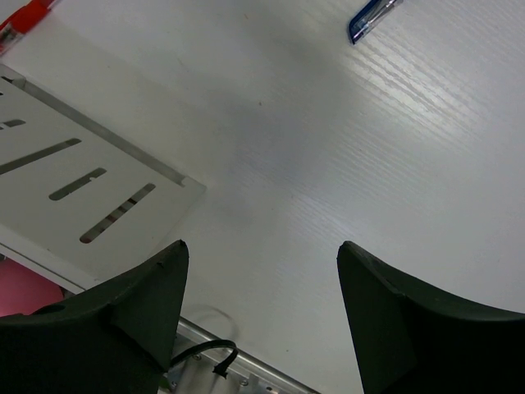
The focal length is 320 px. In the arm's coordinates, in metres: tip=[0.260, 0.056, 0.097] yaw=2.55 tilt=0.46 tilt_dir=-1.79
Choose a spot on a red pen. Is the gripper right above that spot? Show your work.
Red pen: pixel (26, 18)
Going straight down, the gripper lands at: (290, 167)
Gap right in the picture ≈ -0.192 m
Gap up in the picture ≈ 0.105 m
Picture right, in the arm's axes = (cos(yaw), sin(yaw)) = (cos(2.55), sin(2.55)) = (-0.830, 0.558)
Picture up, in the arm's axes = (-sin(yaw), cos(yaw)) = (-0.558, -0.830)
Move = gap right × picture right + gap up × picture up = -0.192 × (-0.830, 0.558) + 0.105 × (-0.558, -0.830) = (0.101, -0.194) m
Goal = tip + move = (0.260, 0.056) + (0.101, -0.194) = (0.361, -0.138) m
Length of the move = √(0.101² + (-0.194)²) = 0.219 m
Lined up (within 0.02 m)? 0.219 ≥ 0.02, so no
